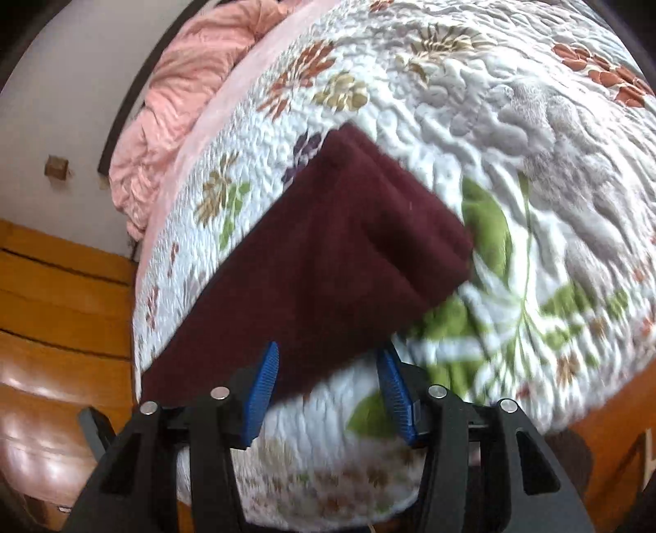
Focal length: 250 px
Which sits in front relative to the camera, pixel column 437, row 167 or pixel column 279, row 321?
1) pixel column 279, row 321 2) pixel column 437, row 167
2

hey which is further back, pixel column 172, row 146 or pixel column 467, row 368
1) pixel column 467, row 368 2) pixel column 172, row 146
2

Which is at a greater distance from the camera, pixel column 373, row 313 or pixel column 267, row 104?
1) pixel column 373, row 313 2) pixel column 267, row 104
2

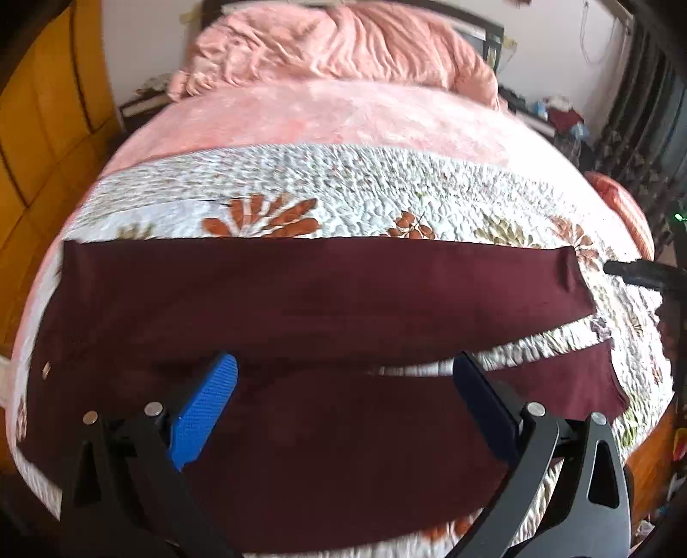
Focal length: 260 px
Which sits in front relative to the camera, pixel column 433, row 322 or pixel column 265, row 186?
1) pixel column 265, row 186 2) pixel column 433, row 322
2

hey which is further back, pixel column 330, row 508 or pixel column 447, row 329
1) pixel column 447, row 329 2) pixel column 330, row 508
1

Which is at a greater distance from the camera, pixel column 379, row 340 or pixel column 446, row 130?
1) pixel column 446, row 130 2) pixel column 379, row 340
1

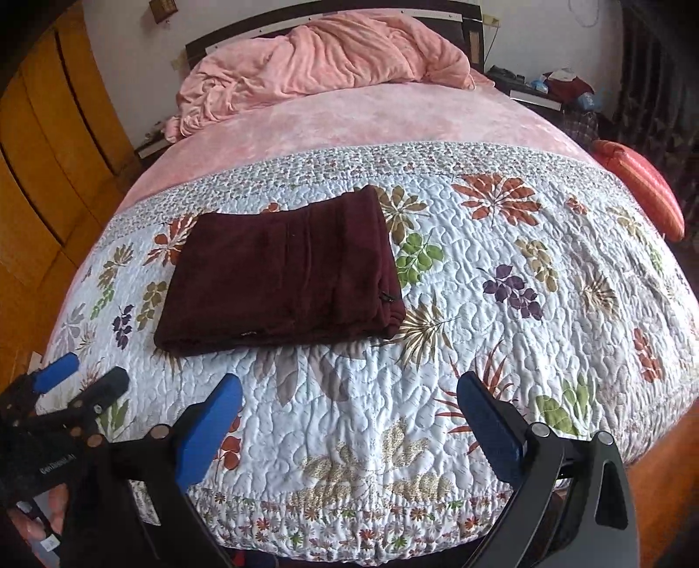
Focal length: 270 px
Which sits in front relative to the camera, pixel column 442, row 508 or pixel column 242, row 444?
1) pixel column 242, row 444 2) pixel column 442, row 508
2

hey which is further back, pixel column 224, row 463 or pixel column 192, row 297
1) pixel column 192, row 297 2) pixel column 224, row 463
1

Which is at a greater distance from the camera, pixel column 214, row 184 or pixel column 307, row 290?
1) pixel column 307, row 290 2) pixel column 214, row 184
2

